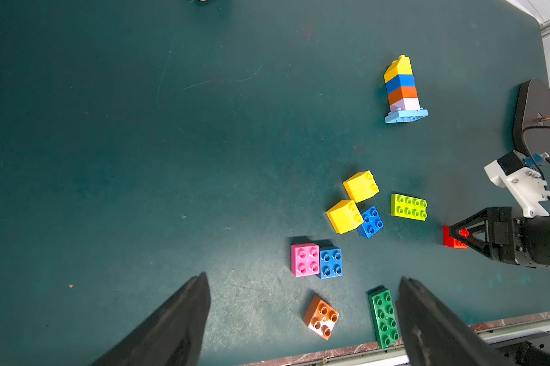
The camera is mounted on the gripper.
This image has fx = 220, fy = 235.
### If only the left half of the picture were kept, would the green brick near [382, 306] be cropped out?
Yes.

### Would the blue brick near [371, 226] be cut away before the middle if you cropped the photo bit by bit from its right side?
Yes.

